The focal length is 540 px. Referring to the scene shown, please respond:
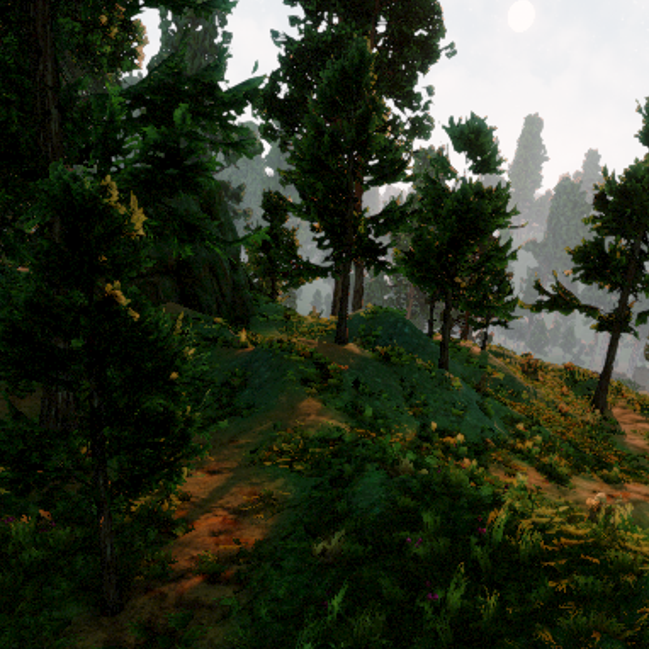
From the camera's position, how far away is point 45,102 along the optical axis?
28.6ft

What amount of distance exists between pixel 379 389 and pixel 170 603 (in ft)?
24.5

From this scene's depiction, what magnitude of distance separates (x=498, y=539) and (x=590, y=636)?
3.32 feet

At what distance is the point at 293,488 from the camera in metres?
7.13

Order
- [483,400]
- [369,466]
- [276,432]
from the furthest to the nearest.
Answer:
[483,400]
[276,432]
[369,466]

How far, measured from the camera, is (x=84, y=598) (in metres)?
5.00

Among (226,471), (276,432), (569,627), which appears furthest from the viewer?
(276,432)

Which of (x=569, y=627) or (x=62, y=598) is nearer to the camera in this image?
(x=569, y=627)

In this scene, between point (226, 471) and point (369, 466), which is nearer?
point (369, 466)

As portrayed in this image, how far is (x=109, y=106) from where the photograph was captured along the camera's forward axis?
6.61 metres

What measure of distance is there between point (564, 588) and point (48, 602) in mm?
4486

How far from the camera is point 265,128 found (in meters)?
33.3

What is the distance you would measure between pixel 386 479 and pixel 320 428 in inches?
112

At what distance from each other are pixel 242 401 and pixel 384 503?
19.6ft

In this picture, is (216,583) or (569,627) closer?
(569,627)

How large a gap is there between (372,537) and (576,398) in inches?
723

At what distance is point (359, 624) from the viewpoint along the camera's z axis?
3.91 metres

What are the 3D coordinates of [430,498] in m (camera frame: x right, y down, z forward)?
(1.18, 1.92, 5.63)

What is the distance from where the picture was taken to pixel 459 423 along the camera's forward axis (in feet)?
39.3

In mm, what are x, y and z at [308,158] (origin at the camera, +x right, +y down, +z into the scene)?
(-221, -3340, 12004)

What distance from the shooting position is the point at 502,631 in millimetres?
3690

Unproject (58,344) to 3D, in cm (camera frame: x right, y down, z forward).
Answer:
(-415, 41, 933)

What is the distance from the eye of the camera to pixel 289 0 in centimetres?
3135
